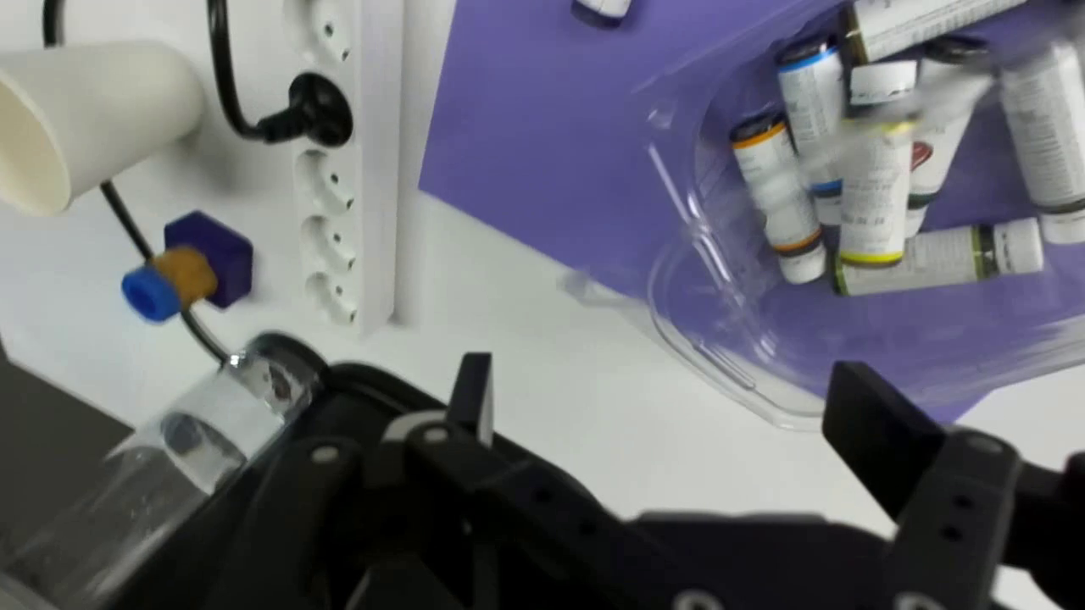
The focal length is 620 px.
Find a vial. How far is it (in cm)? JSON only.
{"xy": [759, 136], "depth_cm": 27.6}
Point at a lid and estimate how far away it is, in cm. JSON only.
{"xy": [1019, 244], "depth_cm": 25.4}
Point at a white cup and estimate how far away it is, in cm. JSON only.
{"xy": [99, 100], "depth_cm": 34.4}
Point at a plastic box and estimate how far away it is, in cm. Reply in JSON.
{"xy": [959, 340], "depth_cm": 31.6}
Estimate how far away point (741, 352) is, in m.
0.369
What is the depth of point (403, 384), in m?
0.490
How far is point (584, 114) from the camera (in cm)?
32.4
